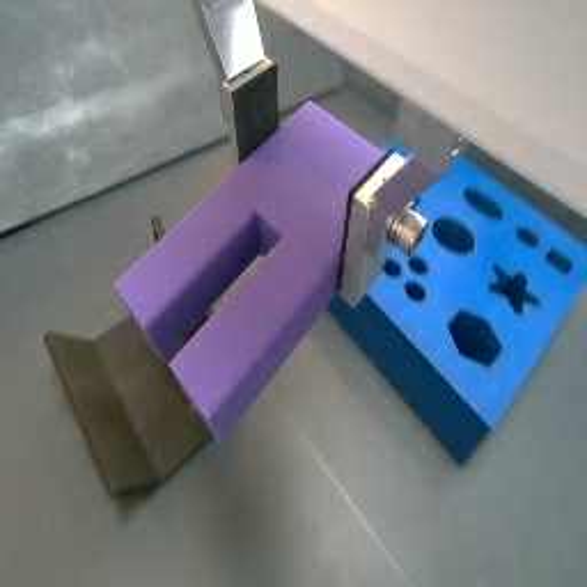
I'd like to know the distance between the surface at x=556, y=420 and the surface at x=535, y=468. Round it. 5 cm
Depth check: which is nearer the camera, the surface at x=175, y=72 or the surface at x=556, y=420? the surface at x=556, y=420
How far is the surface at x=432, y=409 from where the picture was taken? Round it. 29 cm
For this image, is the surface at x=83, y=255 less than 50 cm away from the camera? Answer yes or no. yes
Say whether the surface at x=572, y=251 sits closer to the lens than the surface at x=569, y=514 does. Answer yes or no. no
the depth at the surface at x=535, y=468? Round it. 29 cm
